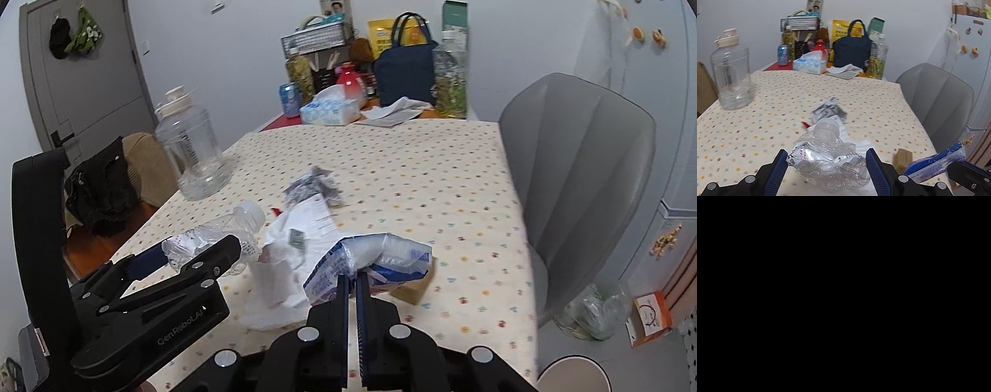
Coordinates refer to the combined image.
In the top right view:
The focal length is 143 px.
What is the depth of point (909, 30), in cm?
83.7
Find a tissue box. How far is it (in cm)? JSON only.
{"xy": [810, 64], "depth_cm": 60.1}
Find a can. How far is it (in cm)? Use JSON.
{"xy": [784, 55], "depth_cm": 70.3}
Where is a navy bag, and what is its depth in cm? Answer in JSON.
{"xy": [852, 53], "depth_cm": 68.8}
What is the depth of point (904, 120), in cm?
38.0
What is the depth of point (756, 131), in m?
0.292
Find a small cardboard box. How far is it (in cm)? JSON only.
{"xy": [902, 161], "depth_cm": 22.1}
